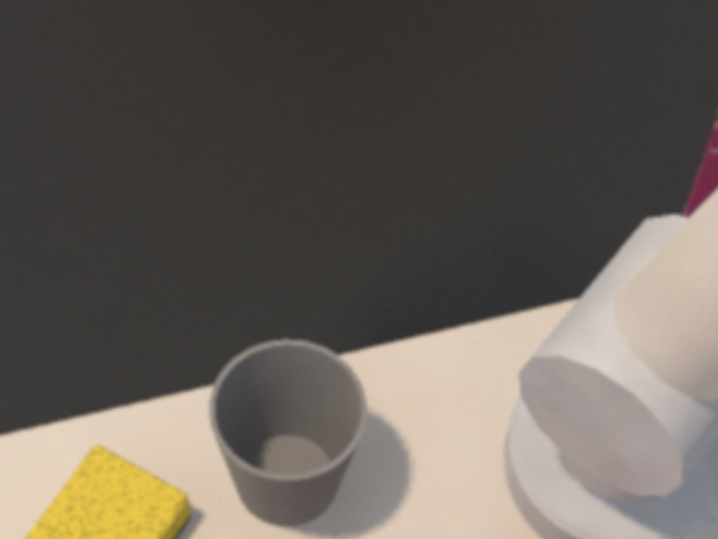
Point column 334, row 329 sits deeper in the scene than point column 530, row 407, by 111 cm.
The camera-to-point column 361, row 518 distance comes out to 100 cm.
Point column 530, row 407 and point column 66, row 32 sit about 145 cm from each other.
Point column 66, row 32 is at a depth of 224 cm.
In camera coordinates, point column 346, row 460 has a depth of 93 cm.
